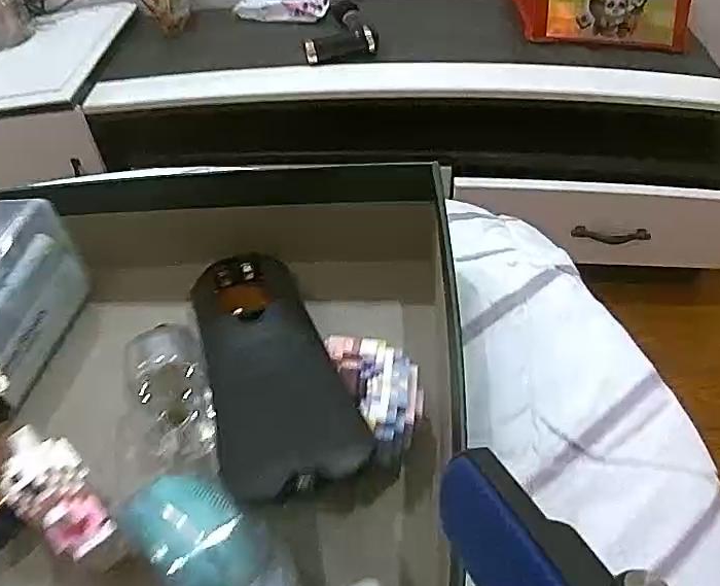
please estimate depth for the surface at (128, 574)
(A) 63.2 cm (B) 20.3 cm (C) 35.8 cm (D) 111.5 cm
B
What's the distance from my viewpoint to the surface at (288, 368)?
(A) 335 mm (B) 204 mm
B
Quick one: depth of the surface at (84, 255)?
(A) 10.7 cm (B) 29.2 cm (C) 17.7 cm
B
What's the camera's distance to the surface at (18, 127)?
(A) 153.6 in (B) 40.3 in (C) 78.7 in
B
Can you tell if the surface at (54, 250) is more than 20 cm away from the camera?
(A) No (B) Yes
B
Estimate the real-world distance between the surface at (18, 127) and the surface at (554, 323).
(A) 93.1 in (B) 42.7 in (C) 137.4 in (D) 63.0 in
B
